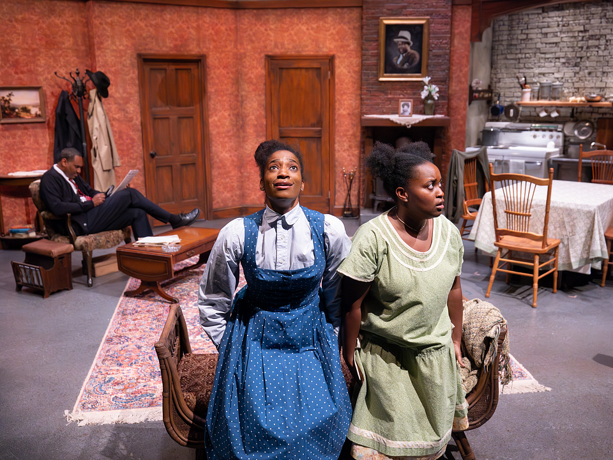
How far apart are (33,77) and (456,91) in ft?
17.0

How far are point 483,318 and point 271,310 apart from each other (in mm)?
939

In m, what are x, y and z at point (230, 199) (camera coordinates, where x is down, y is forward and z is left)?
(-0.43, 7.94, 1.06)

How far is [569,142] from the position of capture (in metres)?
8.22

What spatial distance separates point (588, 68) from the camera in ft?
26.4

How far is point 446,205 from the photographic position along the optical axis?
635cm

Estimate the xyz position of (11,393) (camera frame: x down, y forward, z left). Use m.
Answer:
(0.94, 3.30, 1.70)

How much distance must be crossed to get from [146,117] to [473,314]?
18.5ft

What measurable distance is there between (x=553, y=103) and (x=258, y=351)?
7.43m

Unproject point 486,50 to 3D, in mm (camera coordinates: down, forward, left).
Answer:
(-2731, 8618, -2741)

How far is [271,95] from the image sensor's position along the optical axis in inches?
301

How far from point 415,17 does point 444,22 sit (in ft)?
1.24

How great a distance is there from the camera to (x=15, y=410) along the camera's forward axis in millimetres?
3124

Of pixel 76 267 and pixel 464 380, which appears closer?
pixel 464 380

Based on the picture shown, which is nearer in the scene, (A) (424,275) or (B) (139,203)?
(A) (424,275)

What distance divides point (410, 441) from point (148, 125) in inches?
234

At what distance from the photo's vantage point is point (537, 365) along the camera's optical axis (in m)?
3.55

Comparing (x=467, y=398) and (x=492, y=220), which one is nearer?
(x=467, y=398)

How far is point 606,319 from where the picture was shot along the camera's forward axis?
4.23 m

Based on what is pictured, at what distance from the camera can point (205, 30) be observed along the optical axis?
7.25 m

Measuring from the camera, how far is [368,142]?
7.68 meters

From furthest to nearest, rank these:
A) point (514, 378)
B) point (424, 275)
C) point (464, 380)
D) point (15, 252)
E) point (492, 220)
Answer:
point (15, 252), point (492, 220), point (514, 378), point (464, 380), point (424, 275)

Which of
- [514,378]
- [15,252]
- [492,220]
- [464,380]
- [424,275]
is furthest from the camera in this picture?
[15,252]
